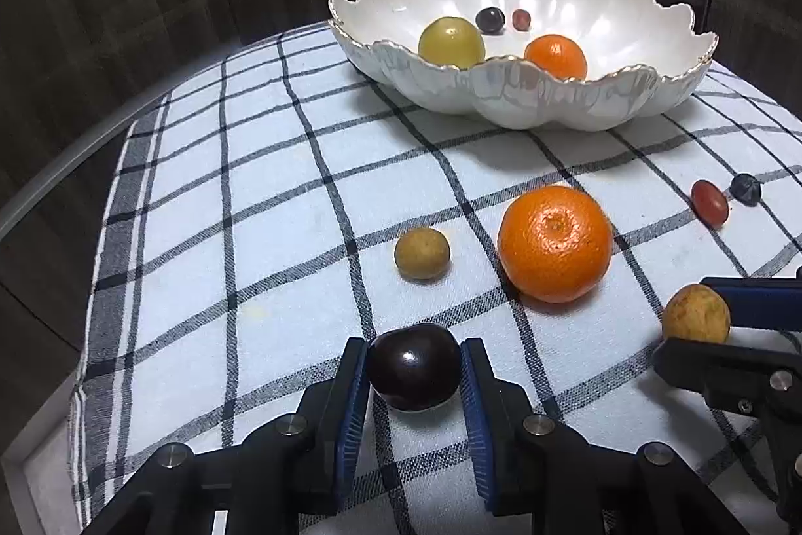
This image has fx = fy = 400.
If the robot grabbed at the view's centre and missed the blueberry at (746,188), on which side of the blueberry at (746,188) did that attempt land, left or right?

Left

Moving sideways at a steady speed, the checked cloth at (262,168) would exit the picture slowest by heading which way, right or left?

Right

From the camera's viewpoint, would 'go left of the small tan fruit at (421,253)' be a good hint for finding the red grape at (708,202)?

No

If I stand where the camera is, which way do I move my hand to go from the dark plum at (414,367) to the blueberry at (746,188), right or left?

Right

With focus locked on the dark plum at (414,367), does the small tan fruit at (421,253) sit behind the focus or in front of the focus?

Behind the focus

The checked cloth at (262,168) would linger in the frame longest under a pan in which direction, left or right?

Left

